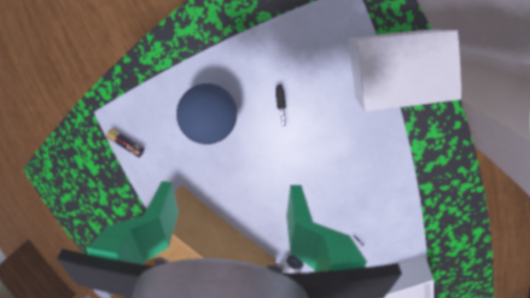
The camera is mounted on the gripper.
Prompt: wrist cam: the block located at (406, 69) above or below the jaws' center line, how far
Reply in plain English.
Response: The TCP, moving up or down in the tool frame to center on the block located at (406, 69), needs to go 3.9 centimetres up.

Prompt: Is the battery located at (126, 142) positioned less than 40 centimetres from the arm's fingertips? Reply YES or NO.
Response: YES

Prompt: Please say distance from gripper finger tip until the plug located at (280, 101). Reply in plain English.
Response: The gap from the gripper tips to the plug located at (280, 101) is around 14.7 centimetres.

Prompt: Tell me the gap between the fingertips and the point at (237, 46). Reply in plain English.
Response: The gap between the jaw tips and the point at (237, 46) is about 17.1 centimetres.

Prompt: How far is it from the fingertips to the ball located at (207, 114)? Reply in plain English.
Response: The ball located at (207, 114) is located 11.3 centimetres from the end effector's fingertips.

